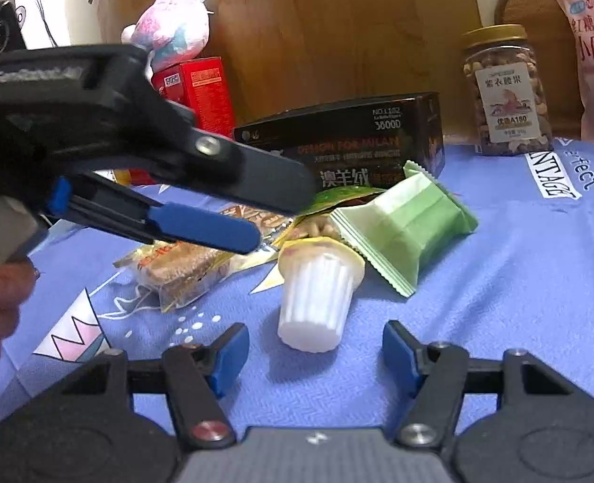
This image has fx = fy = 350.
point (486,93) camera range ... 32cm.
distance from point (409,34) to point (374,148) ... 26cm.
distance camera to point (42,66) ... 6cm.
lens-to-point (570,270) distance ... 13cm.
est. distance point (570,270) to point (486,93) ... 26cm.
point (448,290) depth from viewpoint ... 15cm.
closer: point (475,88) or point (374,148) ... Point (374,148).
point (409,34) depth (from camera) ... 40cm.
